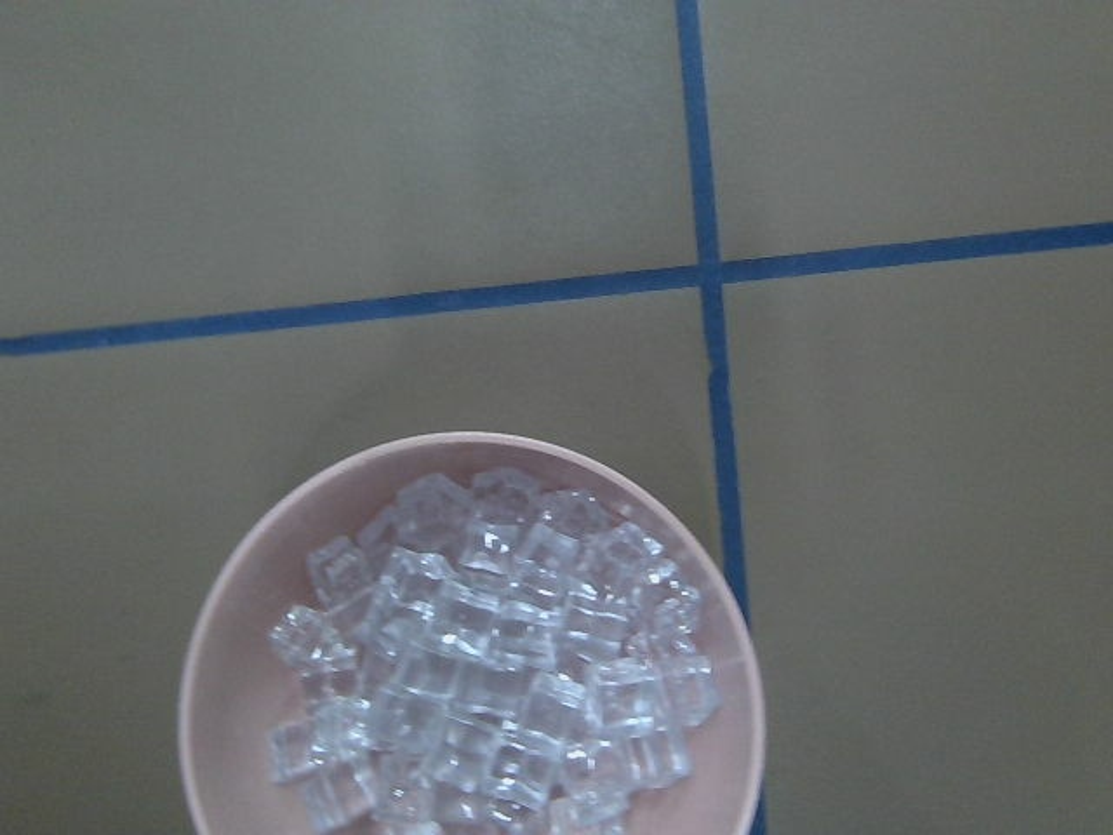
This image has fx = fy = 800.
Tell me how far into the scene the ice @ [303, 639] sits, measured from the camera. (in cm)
About 32.6 centimetres from the camera.
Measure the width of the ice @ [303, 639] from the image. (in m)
It measures about 0.028 metres.
